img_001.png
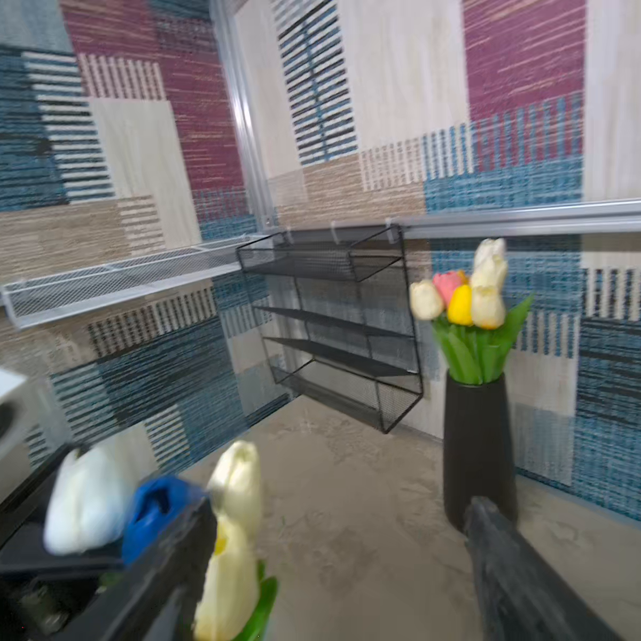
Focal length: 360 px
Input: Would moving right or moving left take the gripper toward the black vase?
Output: right
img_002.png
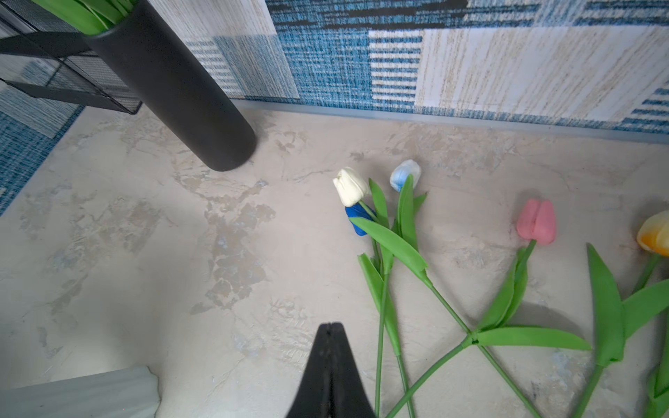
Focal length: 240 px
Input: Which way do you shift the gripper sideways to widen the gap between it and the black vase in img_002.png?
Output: right
